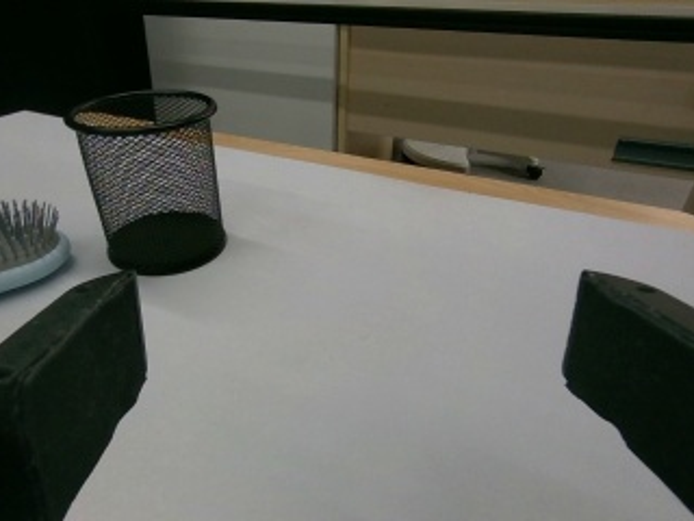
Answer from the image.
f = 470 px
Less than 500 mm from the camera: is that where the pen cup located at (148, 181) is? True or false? true
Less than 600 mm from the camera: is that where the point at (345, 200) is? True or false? true
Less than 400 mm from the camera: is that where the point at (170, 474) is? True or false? true
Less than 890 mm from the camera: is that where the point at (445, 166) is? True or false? false
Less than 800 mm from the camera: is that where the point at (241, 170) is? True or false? true
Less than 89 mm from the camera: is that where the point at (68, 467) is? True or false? true
